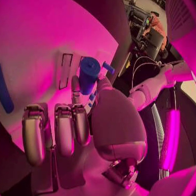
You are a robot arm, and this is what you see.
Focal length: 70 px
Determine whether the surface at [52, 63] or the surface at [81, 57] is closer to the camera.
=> the surface at [52, 63]
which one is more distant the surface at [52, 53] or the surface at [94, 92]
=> the surface at [94, 92]
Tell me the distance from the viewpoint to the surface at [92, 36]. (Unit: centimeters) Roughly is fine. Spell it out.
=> twelve centimetres
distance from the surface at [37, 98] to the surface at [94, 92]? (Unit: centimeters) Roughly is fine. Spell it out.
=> twenty-three centimetres
